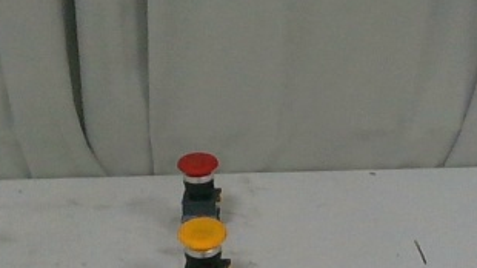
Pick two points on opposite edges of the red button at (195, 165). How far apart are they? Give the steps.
Real span ≈ 3.7 cm
Edge pixels: (177, 165), (217, 165)
Apparent span = 217 − 177 = 40 px
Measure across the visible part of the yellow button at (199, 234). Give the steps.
Real span ≈ 3.5 cm
Edge pixels: (179, 234), (225, 234)
Apparent span = 225 − 179 = 46 px
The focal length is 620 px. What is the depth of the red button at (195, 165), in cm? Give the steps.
Depth = focal length × real span ÷ apparent span = 620 × 3.7 ÷ 40 = 57.4 cm
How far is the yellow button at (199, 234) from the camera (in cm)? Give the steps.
Depth = focal length × real span ÷ apparent span = 620 × 3.5 ÷ 46 = 47.2 cm
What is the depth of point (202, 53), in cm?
60.3
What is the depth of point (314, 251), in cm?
57.1
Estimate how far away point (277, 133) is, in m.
0.665
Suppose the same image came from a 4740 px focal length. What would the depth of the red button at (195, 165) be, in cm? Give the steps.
Depth = focal length × real span ÷ apparent span = 4740 × 3.7 ÷ 40 = 438.4 cm
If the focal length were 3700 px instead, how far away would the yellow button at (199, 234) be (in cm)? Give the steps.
Depth = focal length × real span ÷ apparent span = 3700 × 3.5 ÷ 46 = 281.5 cm
